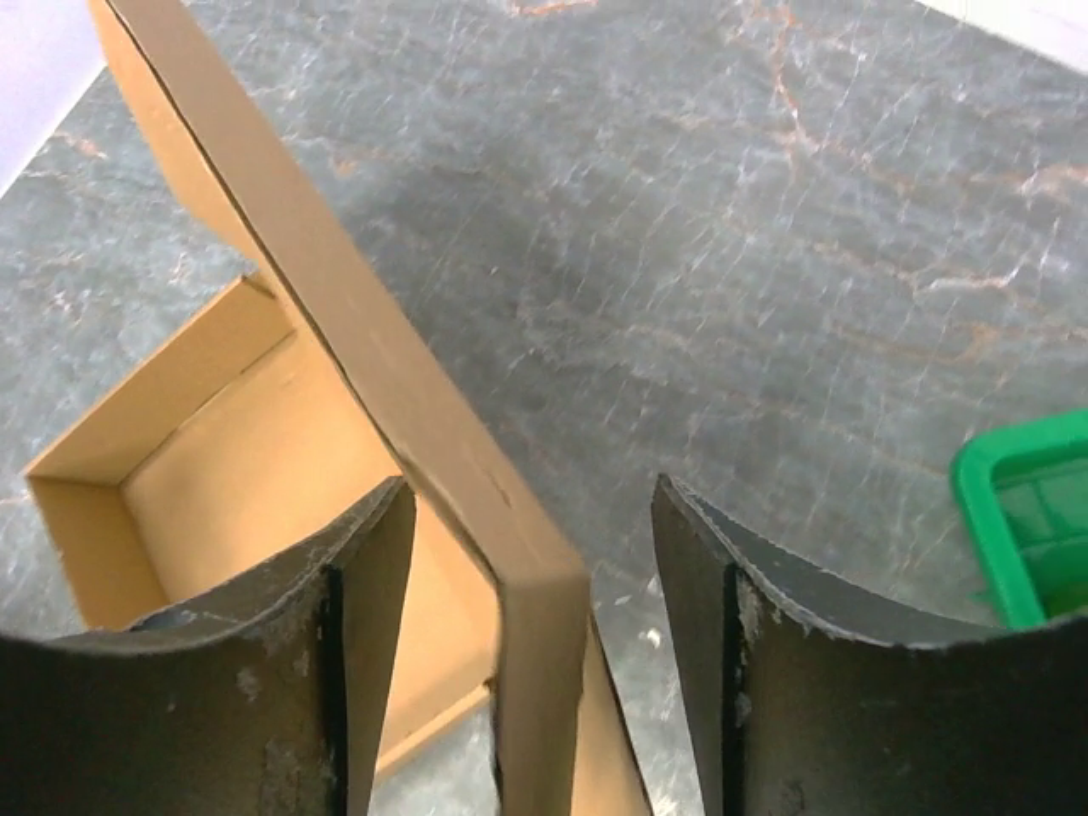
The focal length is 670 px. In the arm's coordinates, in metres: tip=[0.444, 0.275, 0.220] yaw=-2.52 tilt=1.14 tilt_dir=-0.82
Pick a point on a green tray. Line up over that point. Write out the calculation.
Green tray: pixel (1032, 522)
Going straight down, the gripper lands at: (639, 536)
Offset right in the image ≈ 0.175 m
Offset up in the image ≈ 0.001 m
Image right, in the arm's axes = (cos(yaw), sin(yaw)) = (cos(-2.52), sin(-2.52)) = (-0.813, -0.582)
Image up, in the arm's axes = (-sin(yaw), cos(yaw)) = (0.582, -0.813)
Move = offset right × image right + offset up × image up = 0.175 × (-0.813, -0.582) + 0.001 × (0.582, -0.813) = (-0.142, -0.103) m
Goal = tip + move = (0.444, 0.275) + (-0.142, -0.103) = (0.302, 0.172) m
Length of the move = √((-0.142)² + (-0.103)²) = 0.175 m
Lined up already (within 0.02 m)? 0.175 ≥ 0.02, so no
